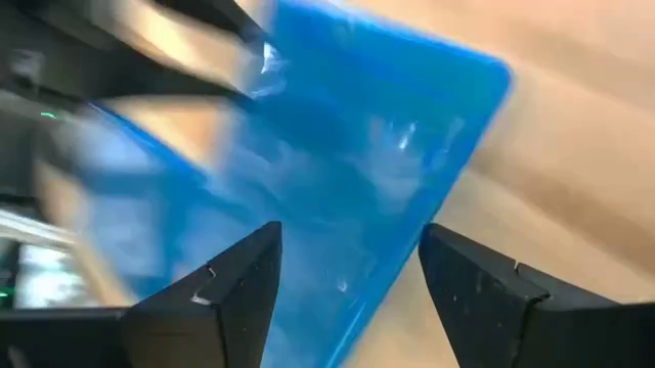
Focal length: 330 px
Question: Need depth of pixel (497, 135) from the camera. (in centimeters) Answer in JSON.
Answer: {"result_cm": 13.6}

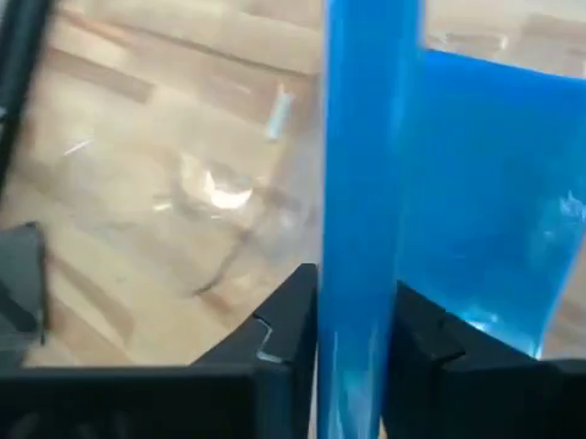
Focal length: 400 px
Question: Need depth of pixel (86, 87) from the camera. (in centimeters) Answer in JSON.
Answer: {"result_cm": 43.9}

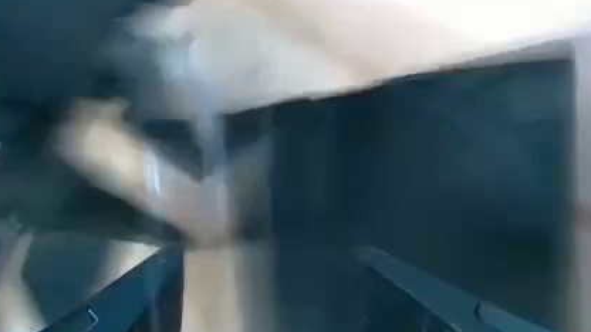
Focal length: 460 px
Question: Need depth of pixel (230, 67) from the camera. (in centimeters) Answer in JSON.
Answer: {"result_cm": 23.9}

